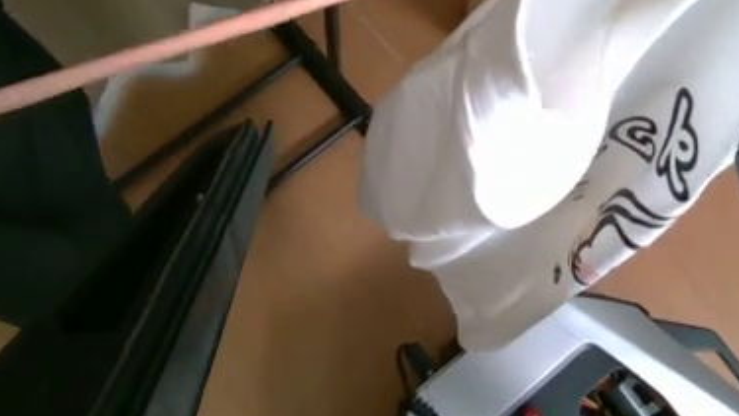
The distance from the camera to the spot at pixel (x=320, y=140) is 119.6 centimeters.
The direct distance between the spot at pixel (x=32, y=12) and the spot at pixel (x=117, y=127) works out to 29.1 centimeters.
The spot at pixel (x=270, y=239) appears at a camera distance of 118.0 centimeters.
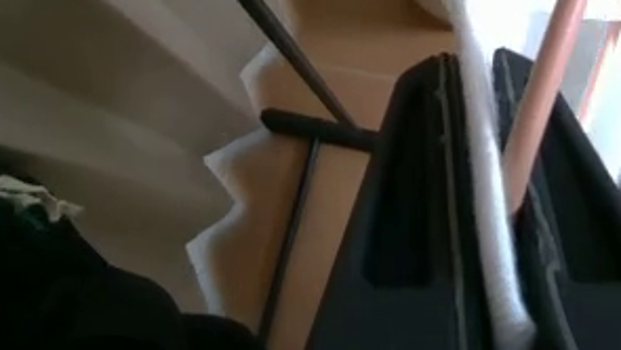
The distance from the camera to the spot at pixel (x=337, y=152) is 134.6 centimeters.
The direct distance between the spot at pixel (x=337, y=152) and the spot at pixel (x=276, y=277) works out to 26.0 centimeters.
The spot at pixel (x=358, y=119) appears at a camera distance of 135.8 centimeters.
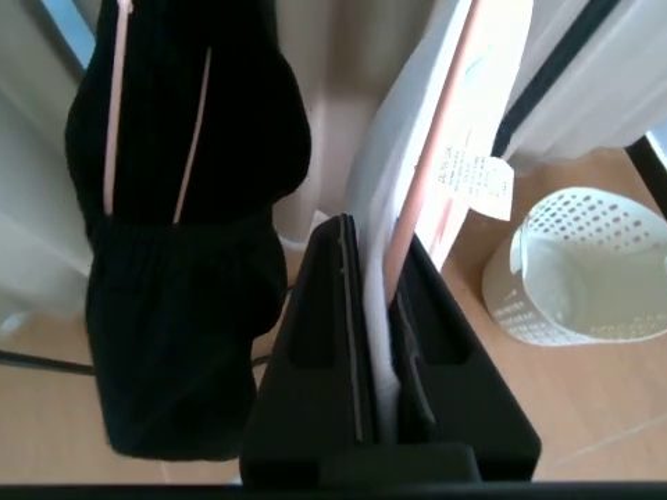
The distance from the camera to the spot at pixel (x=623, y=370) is 128.8 centimeters.
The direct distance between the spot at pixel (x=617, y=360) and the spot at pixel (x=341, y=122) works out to 107.4 centimeters.
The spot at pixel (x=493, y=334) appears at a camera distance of 130.6 centimeters.
